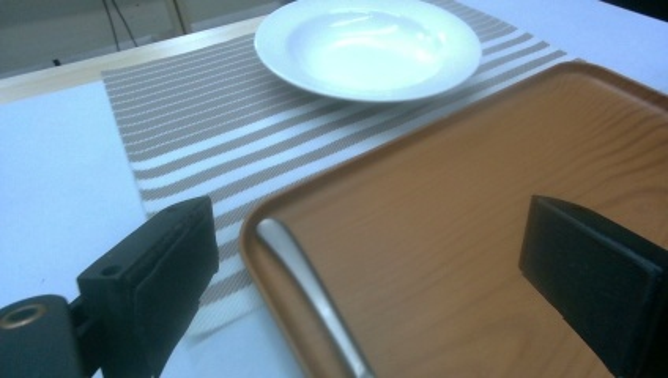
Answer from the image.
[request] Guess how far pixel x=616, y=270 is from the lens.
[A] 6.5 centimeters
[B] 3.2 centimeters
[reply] A
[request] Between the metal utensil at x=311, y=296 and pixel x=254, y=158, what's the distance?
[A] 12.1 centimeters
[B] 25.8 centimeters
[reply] A
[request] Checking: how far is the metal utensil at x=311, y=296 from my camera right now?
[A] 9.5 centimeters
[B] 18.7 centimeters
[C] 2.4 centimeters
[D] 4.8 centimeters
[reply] B
